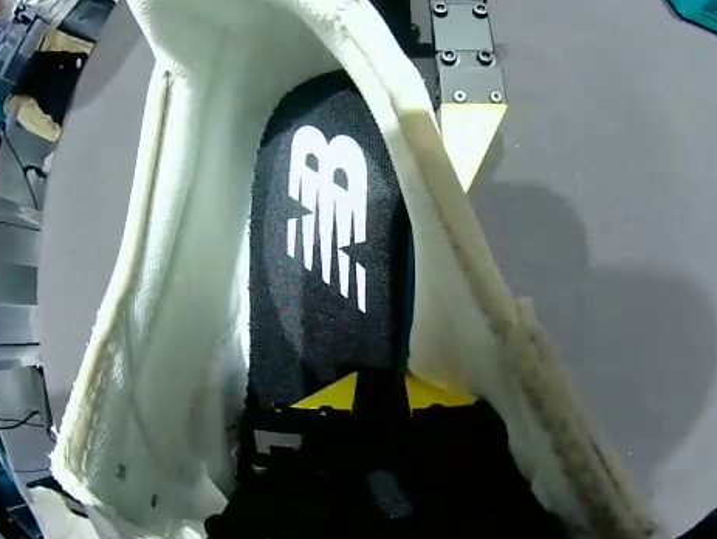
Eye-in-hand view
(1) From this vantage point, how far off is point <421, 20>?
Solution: Approx. 141 mm.
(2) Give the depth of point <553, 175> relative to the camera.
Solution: Approx. 123 mm.
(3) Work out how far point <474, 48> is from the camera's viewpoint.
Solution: Approx. 83 mm.
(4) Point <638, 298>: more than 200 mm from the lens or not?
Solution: No.
